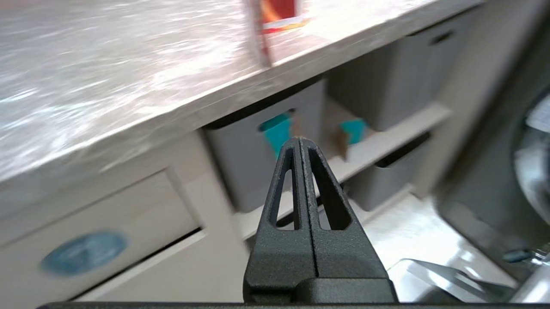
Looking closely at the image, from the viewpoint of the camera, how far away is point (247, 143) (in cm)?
50.2

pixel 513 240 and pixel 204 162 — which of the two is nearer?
pixel 204 162

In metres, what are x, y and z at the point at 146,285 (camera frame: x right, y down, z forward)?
(-0.229, 0.233, 0.505)

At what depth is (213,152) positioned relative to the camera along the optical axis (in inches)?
19.01

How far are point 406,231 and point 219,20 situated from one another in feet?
3.31

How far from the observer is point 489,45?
26.85 inches

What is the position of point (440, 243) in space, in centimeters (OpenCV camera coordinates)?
(61.7, 32.5, 104.0)

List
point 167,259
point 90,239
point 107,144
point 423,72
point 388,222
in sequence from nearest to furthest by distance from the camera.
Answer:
1. point 107,144
2. point 90,239
3. point 167,259
4. point 423,72
5. point 388,222

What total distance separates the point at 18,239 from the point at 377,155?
29.15 inches

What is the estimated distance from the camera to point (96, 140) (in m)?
0.27

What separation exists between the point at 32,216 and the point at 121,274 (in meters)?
0.21

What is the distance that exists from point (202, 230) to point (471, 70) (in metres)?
0.78

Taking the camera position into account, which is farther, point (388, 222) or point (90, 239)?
point (388, 222)

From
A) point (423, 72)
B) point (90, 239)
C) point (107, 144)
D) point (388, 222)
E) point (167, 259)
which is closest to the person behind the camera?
point (107, 144)

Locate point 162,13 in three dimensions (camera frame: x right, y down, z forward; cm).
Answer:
(-19.2, -24.7, 49.0)

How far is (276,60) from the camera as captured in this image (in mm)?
328

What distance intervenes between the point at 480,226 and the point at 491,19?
0.66m

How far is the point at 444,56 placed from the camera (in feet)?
2.37

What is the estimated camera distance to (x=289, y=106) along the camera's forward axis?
0.51 meters

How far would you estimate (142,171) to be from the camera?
35.3cm

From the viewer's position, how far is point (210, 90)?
0.996 ft

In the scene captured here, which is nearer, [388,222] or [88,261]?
[88,261]

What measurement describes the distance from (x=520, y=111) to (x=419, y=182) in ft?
1.58
